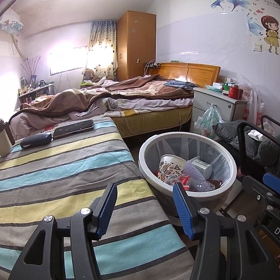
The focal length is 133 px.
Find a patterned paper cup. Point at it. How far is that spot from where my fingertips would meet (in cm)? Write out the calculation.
Where the fingertips would meet: at (146, 185), depth ≈ 13.1 cm
Patterned paper cup: at (169, 167), depth ≈ 29.3 cm
Ahead = object depth - fingertip depth = 29.3 - 13.1 = 16.2 cm
Right of the fingertips ≈ 5.2 cm
Down from the fingertips ≈ 0.1 cm
Distance = √(ahead² + right² + down²) = √(16.2² + 5.2² + 0.1²) = 17.0 cm
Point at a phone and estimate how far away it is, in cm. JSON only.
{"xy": [73, 128], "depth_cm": 41.8}
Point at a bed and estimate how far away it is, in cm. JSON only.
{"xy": [126, 97], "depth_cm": 98.8}
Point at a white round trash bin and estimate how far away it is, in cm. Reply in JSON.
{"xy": [231, 163], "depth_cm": 27.4}
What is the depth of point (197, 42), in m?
1.157
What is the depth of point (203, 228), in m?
0.065
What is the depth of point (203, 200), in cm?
20.7
